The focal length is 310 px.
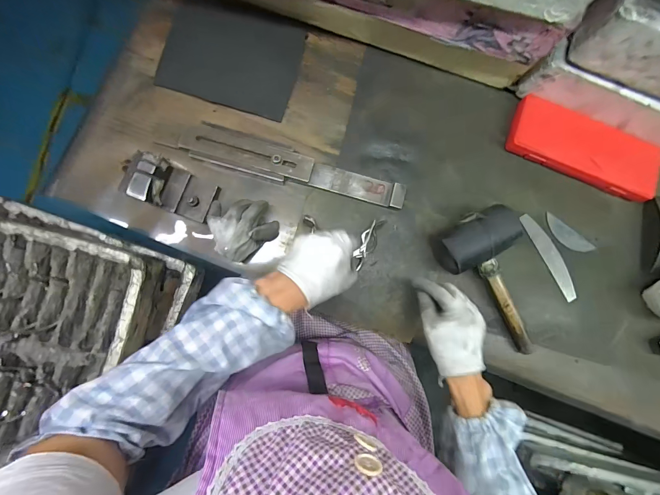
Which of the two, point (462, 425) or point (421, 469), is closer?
point (421, 469)

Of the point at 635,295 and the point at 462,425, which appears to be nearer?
the point at 462,425

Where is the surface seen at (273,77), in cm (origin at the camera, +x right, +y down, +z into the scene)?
(-9.5, -28.5, 52.8)

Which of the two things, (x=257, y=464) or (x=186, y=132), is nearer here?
(x=257, y=464)

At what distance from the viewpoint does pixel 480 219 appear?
1.497 ft

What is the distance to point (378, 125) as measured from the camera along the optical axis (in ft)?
1.72

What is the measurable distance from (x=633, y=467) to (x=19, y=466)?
4.698 feet

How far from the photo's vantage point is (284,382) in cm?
41.8

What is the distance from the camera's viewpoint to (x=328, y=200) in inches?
19.72

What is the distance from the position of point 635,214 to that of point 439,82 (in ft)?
1.35

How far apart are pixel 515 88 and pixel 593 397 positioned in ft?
1.75

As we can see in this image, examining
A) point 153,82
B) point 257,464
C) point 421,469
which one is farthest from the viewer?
point 153,82

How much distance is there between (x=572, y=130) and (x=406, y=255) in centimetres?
34.6

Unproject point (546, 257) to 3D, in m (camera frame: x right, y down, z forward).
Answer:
(0.364, 0.017, 0.528)

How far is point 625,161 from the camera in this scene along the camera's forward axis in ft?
1.71

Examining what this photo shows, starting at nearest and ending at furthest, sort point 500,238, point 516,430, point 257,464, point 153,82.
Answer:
1. point 257,464
2. point 516,430
3. point 500,238
4. point 153,82

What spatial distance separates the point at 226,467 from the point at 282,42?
59.0cm

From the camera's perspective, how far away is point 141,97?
1.659ft

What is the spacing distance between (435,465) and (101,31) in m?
1.98

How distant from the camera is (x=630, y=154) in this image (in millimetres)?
522

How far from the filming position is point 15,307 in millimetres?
541

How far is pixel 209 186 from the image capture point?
1.572 feet

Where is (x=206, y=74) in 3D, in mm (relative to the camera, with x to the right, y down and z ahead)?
(-199, -277, 506)
